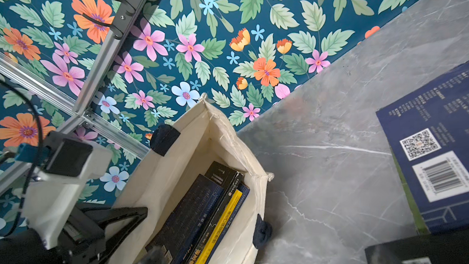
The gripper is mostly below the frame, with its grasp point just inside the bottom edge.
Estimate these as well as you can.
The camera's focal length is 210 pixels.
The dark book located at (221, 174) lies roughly 32.5 cm from the fingertips.
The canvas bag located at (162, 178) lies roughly 25.5 cm from the fingertips.
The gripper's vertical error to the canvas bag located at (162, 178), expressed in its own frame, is 9.4 cm down.
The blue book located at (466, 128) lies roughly 18.8 cm from the fingertips.
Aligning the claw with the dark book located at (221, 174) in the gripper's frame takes 8.4 cm left and 15.2 cm down.
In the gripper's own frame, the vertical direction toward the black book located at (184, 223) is down.
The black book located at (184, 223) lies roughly 34.6 cm from the fingertips.
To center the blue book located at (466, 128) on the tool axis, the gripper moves 16.3 cm right and 2.2 cm up.
